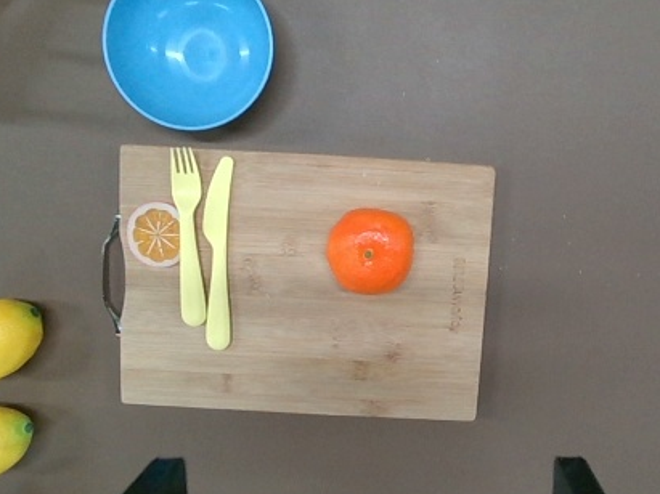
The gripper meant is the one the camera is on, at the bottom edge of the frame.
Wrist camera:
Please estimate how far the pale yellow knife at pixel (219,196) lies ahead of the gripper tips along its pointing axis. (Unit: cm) 38.7 cm
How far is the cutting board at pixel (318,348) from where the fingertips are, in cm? 41.3 cm
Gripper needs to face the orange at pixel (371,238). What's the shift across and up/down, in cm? left: 2.2 cm; up: 3.1 cm
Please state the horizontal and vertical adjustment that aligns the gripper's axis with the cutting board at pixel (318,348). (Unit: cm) left: 7.5 cm; down: 7.6 cm
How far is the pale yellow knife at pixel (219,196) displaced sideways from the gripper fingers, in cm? left: 15.9 cm
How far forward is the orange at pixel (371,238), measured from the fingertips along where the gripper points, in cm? 34.3 cm
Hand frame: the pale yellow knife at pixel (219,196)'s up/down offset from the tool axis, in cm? up: 6.3 cm
